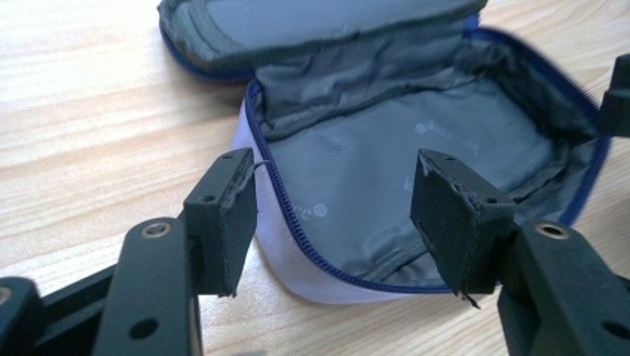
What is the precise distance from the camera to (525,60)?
0.714ft

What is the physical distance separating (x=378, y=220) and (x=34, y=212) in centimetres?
16.1

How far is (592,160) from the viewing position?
183mm

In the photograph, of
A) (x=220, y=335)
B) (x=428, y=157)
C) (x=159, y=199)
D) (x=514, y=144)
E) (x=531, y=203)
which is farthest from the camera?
(x=514, y=144)

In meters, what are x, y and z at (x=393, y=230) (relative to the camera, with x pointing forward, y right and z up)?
(0.164, 0.040, -0.027)

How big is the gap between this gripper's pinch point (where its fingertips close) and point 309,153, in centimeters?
7.1

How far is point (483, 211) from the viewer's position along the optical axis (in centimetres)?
7.2

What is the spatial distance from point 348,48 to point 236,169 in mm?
135

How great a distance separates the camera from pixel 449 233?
0.276 ft

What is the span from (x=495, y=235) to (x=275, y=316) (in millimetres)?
106

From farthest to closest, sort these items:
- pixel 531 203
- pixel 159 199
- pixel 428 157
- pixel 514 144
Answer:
1. pixel 514 144
2. pixel 531 203
3. pixel 159 199
4. pixel 428 157

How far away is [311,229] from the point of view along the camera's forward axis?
154 millimetres

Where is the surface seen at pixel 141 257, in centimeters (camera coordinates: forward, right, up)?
(6.3, -3.4, -1.6)

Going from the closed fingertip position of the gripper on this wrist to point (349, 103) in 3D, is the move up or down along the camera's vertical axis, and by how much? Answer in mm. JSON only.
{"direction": "up", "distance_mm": 42}

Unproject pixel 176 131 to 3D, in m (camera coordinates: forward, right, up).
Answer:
(0.178, -0.077, 0.026)

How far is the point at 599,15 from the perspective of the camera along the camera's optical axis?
34.6 centimetres

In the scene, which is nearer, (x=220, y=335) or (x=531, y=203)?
(x=220, y=335)

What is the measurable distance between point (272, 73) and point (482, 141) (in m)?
0.142

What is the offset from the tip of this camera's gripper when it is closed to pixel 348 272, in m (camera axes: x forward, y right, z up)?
(0.037, 0.010, -0.047)

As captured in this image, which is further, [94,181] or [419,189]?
[94,181]

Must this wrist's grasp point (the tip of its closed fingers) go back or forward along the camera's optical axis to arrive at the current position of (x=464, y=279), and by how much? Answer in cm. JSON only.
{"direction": "back", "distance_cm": 2.9}

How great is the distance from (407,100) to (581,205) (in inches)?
4.48

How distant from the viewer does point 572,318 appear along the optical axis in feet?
0.163

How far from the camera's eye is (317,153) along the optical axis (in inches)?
7.02

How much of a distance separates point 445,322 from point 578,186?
4.22 inches

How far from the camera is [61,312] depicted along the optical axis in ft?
0.204

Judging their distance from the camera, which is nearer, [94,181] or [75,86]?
[94,181]
